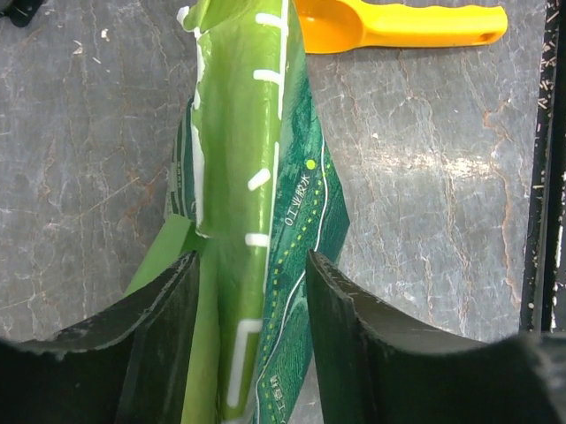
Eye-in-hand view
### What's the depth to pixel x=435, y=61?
311 mm

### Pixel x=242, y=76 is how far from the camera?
112 mm

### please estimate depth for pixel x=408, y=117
308 mm

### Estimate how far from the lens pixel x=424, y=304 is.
300 mm

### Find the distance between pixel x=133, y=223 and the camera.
293 mm

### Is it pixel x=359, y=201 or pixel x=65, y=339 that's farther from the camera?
pixel x=359, y=201

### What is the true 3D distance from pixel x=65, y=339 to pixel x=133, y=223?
240 mm

